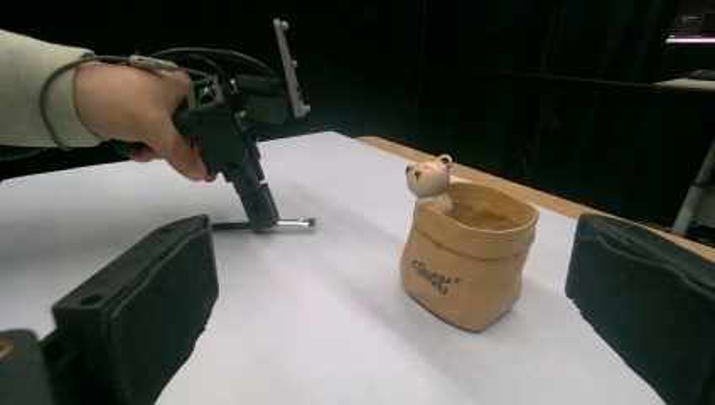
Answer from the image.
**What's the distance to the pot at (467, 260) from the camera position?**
22.2 cm

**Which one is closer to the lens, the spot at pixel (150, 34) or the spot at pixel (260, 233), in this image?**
The spot at pixel (260, 233)

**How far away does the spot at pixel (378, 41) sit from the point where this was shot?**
151.8 cm

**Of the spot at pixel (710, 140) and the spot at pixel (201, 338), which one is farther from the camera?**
The spot at pixel (710, 140)

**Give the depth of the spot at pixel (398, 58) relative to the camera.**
154.5 cm

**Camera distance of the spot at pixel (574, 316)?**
25.8 cm

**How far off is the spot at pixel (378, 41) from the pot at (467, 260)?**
147.4 cm

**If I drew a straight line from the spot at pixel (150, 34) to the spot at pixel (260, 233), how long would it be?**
88.2 cm

